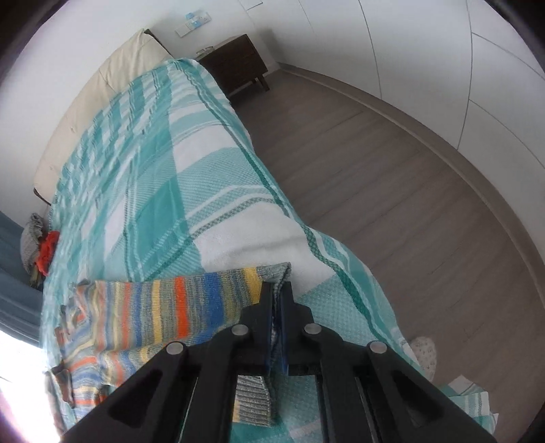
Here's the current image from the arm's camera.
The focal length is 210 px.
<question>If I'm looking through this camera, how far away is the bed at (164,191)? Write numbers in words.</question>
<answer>Nineteen centimetres.</answer>
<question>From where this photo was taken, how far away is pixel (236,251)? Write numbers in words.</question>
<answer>Thirteen centimetres.</answer>
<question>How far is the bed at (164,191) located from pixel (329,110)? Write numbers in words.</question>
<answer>Ninety-eight centimetres.</answer>
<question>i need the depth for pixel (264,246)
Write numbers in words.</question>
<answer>Thirteen centimetres.</answer>
